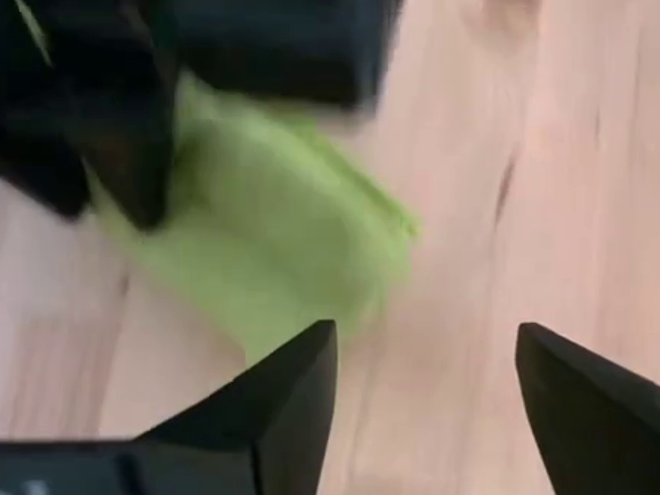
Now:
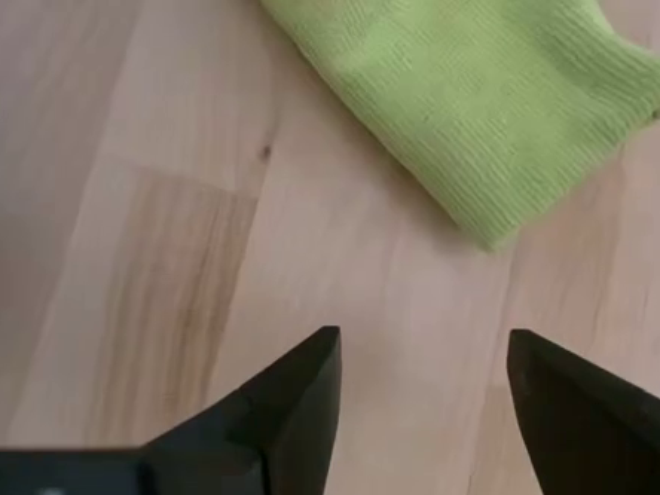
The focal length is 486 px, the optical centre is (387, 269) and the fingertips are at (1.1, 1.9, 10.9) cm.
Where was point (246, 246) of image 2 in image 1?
[111, 368]
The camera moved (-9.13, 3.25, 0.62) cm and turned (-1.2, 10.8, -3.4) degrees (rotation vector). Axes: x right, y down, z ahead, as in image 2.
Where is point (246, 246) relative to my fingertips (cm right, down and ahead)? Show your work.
In image 1: (111, 368)
Lens distortion: small
Without the rotation = (111, 368) rotated by (1.2, -10.8, 3.4) degrees = (-31, 349)
Parallax in x = -31 − 246 = -277 px
Pixels from centre = -31 − 387 = -418 px
Depth = (focal length × move right − pixels from centre × move ahead) ÷ parallax = (486 × (-9.13) − (-418) × 0.62) ÷ (-277) = (-4437.18 − (-259.16)) ÷ (-277) = -4178.02 ÷ (-277) = 15.1 cm
Right of the camera = (x − centre x) × depth ÷ focal length = (246 − 387) × 15.1 ÷ 486 = -4.4 cm
Down from the camera = (y − centre y) × depth ÷ focal length = (246 − 269) × 15.1 ÷ 486 = -0.7 cm
From the fingertips = (right, down, depth) − fingertips = (-4.4, -0.7, 15.1) − (1.1, 1.9, 10.9) = (-5.5, -2.6, 4.2) cm
Between the fingers? no
